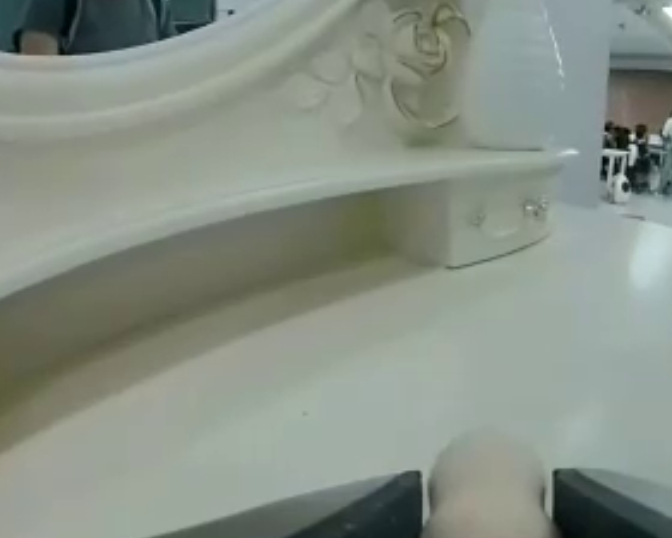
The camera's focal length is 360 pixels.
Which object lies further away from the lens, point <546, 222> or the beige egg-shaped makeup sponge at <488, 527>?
Point <546, 222>.
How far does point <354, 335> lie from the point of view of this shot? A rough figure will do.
~0.22 m.
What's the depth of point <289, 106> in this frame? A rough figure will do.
~0.30 m.
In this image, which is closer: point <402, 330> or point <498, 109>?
Point <402, 330>.
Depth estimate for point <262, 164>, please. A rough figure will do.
~0.30 m.
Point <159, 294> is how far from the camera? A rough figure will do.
~0.27 m.
